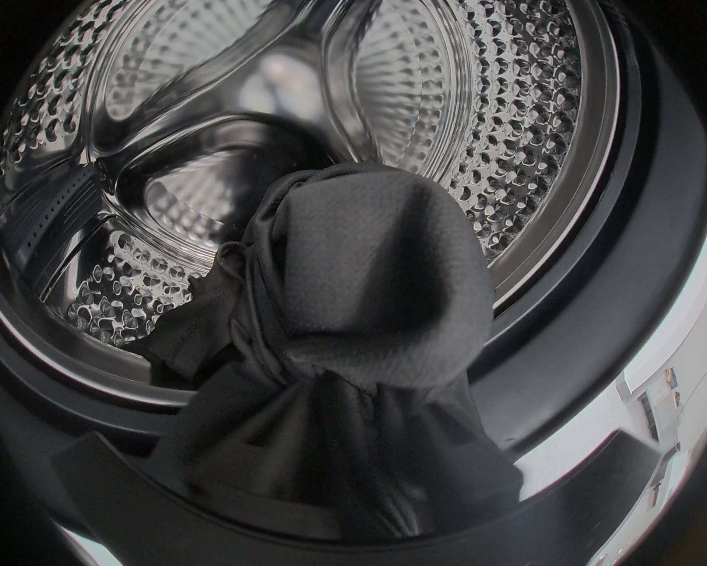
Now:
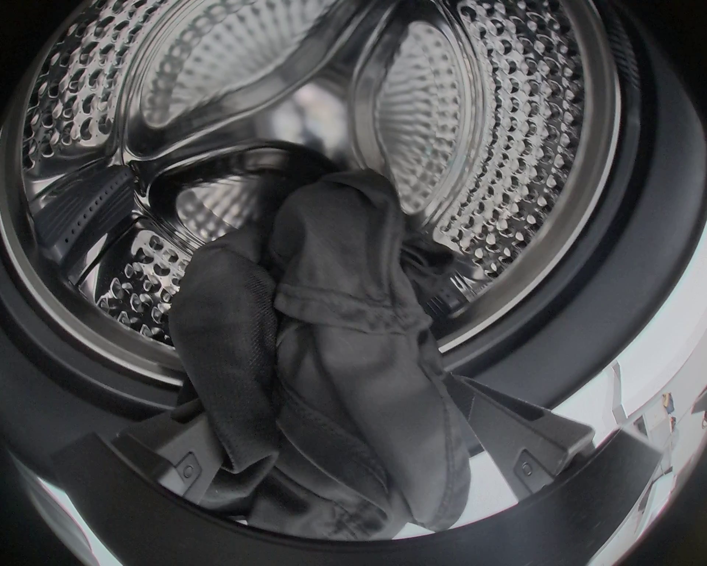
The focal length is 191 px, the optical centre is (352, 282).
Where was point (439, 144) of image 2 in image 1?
[427, 113]
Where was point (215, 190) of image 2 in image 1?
[186, 178]
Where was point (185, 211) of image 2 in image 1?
[157, 207]
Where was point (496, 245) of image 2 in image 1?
[498, 214]
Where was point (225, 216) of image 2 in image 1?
[199, 207]
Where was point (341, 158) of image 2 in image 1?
[319, 126]
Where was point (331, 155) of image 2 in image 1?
[306, 124]
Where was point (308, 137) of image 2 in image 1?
[278, 106]
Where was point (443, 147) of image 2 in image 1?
[432, 116]
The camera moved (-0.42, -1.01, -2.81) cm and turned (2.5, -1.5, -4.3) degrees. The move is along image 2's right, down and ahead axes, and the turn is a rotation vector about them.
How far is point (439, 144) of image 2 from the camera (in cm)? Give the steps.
In image 1: (427, 113)
Lens distortion: too large to triangulate
Depth by eye ≈ 24.3 cm
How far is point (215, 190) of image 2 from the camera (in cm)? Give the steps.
In image 1: (186, 178)
Lens distortion: too large to triangulate
Depth by eye ≈ 19.5 cm
